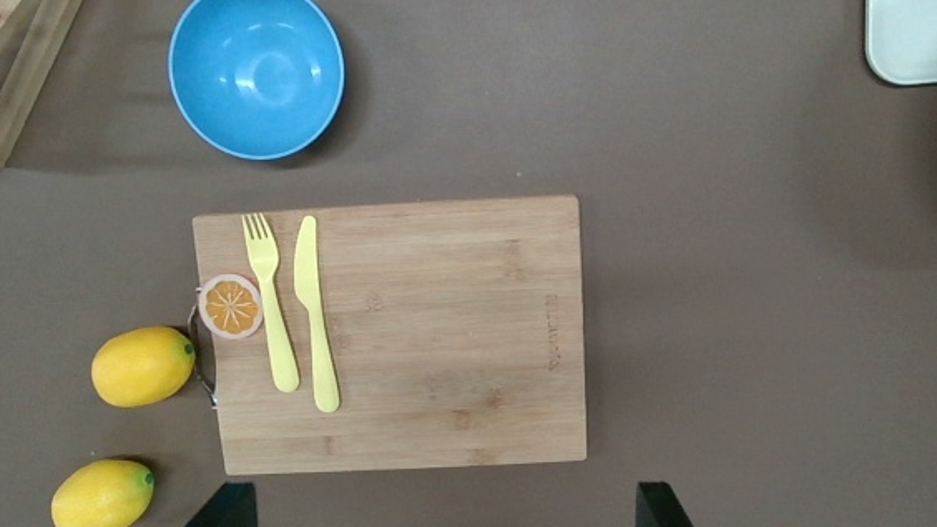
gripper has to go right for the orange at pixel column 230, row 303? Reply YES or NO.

NO

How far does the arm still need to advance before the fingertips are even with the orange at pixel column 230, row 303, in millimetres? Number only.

392

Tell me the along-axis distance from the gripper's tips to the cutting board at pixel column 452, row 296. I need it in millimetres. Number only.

393

